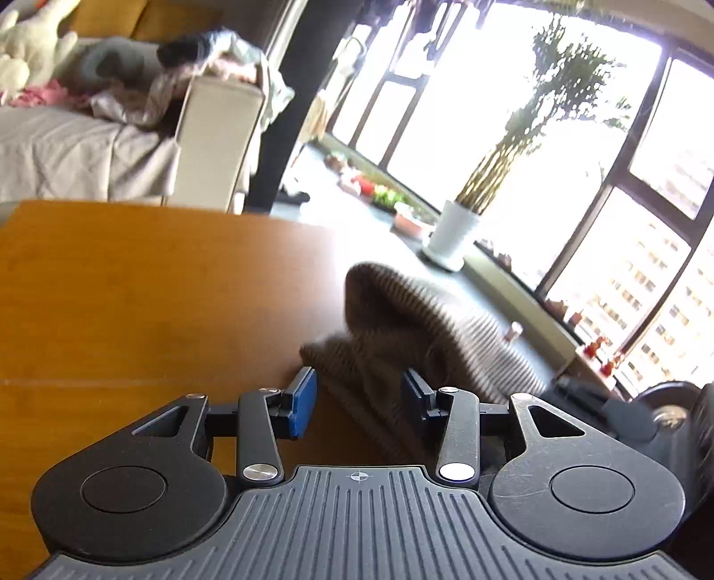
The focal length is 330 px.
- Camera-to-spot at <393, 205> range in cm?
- Roughly 260.2 cm.
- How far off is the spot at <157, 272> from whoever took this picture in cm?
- Roughly 26.0 cm.
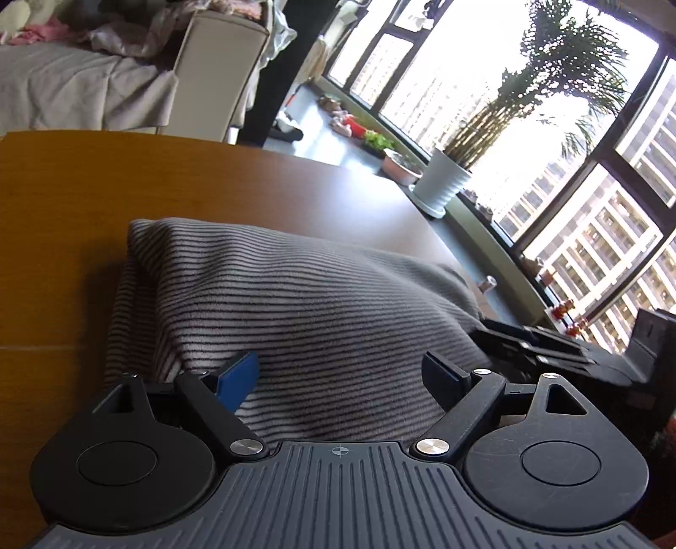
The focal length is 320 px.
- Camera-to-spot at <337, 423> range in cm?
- Roughly 13.5 cm.
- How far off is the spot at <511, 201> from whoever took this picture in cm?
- Roughly 188.5 cm.
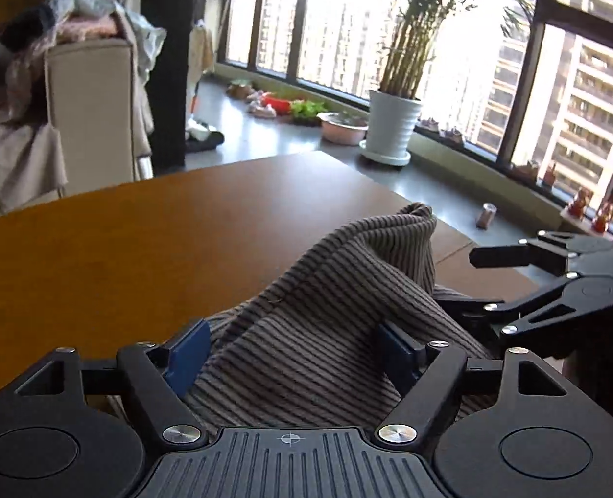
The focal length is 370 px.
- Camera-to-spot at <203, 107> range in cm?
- Roughly 266.6 cm.
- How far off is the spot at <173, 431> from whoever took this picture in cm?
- Roughly 6.2 cm.
